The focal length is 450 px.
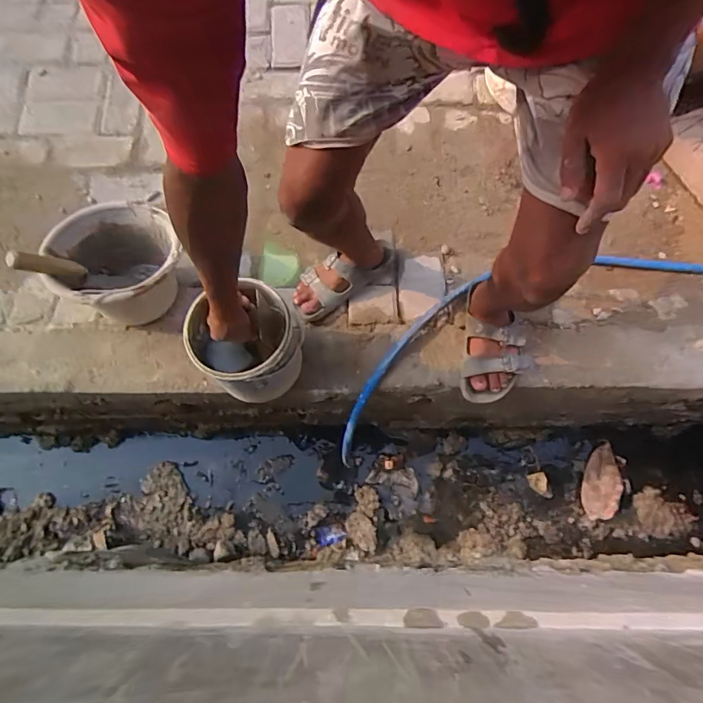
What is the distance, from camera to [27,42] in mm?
1125

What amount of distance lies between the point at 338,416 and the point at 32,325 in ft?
2.194

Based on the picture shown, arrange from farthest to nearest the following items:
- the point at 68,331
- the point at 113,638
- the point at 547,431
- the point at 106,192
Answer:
the point at 547,431 > the point at 106,192 > the point at 68,331 > the point at 113,638

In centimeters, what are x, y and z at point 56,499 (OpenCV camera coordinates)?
(-74.8, 37.6, 114.7)

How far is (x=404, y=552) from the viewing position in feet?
3.642

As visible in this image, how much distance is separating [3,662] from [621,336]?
1.043 meters

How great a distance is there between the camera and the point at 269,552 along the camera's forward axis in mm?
1121

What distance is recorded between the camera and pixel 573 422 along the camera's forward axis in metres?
1.081

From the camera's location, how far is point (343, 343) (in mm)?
929

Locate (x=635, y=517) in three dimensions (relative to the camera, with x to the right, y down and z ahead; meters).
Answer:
(0.701, 0.410, 1.118)

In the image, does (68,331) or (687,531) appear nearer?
(68,331)

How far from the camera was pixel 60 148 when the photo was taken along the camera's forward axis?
104.5 centimetres

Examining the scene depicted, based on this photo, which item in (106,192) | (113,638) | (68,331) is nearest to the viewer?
(113,638)

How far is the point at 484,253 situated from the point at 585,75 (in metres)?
0.627

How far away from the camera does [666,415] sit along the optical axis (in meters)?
1.022

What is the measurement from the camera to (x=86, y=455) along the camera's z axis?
118.4 cm

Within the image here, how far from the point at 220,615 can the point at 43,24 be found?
4.752 ft

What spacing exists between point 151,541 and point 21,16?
1.362 metres

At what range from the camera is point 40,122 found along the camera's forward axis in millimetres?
1060

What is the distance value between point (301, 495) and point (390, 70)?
966mm

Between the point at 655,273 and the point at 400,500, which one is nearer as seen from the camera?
the point at 655,273

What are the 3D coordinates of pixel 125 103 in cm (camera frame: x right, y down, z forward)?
(-54.7, -59.9, 109.4)

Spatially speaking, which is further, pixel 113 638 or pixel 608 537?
pixel 608 537
